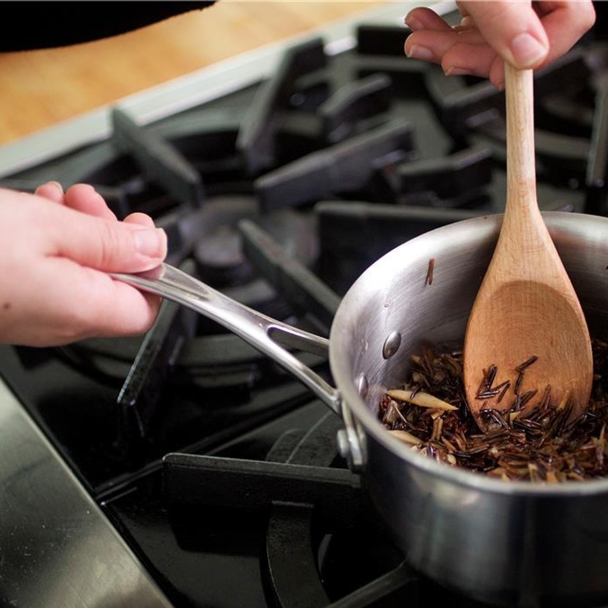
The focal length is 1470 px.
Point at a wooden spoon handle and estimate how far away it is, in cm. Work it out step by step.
Pixel: (520, 137)
Edges: (515, 68), (523, 211)
Apparent size = √((523 - 515)² + (211 - 68)²) = 143 px
Real size ≈ 7.0 cm
Distance = focal length · real size / apparent size = 1470 · 7.0 / 143 = 72.0 cm
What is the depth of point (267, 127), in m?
0.985
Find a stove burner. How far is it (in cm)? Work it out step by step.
Pixel: (229, 239)
Edges: (185, 236), (316, 232)
Apparent size = √((316 - 185)² + (236 - 232)²) = 131 px
Real size ≈ 8.3 cm
Distance = focal length · real size / apparent size = 1470 · 8.3 / 131 = 93.1 cm
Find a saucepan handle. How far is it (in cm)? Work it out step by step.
Pixel: (241, 323)
Edges: (117, 272), (340, 394)
Apparent size = √((340 - 117)² + (394 - 272)²) = 254 px
Real size ≈ 12.0 cm
Distance = focal length · real size / apparent size = 1470 · 12.0 / 254 = 69.4 cm
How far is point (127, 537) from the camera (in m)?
0.745
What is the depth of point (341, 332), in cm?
66.6
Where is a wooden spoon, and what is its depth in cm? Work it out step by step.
Pixel: (525, 293)
Edges: (514, 68), (529, 407)
Apparent size = √((529 - 514)² + (407 - 68)²) = 339 px
Real size ≈ 17.0 cm
Distance = focal length · real size / apparent size = 1470 · 17.0 / 339 = 73.7 cm
